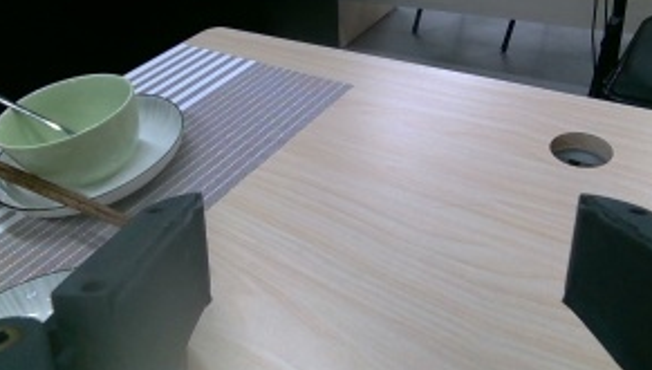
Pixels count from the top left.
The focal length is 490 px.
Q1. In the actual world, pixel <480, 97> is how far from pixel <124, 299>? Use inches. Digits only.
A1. 18.6

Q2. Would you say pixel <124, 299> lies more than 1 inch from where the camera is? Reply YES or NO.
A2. YES

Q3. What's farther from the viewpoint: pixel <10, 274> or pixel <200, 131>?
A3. pixel <200, 131>

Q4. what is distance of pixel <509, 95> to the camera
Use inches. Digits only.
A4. 19.0

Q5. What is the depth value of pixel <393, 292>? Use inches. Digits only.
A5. 12.8

